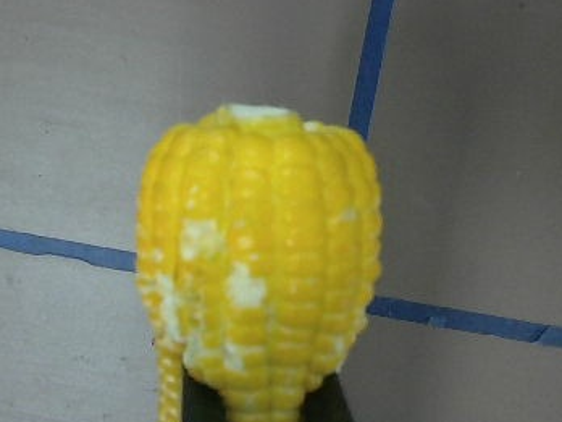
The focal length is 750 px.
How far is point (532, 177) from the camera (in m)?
0.350
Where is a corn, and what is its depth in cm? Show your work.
Pixel: (260, 199)
Opposite edges: (149, 314), (364, 314)
Apparent span = 364 - 149 = 215 px
Real span ≈ 4.2 cm
Distance = focal length × real span / apparent span = 750 × 4.2 / 215 = 14.7 cm
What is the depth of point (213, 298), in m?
0.138
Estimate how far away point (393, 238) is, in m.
0.359
